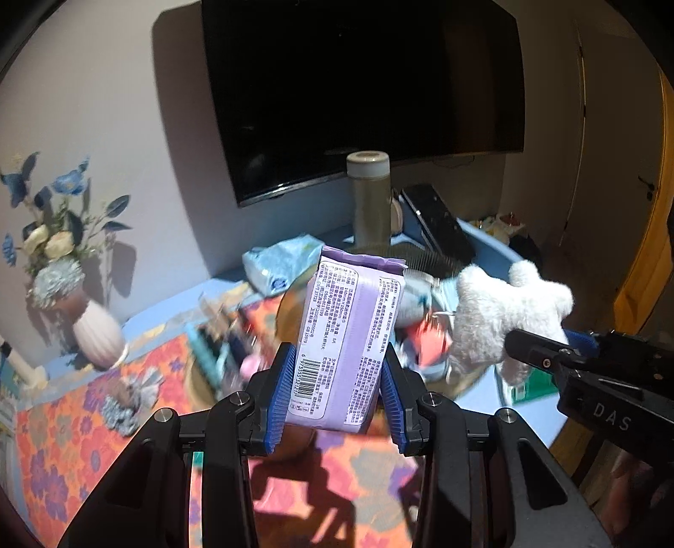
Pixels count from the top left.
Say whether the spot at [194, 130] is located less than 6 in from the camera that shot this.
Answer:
No.
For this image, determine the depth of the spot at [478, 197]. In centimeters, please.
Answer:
Roughly 86.9 cm from the viewpoint.
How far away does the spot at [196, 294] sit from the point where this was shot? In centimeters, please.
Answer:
I'd estimate 47.0 cm.
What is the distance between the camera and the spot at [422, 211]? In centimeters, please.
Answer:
Its depth is about 40.4 cm.
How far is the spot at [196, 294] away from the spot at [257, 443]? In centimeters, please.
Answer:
Just about 48.5 cm.
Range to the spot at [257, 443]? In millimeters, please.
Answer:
Roughly 61 mm from the viewpoint.
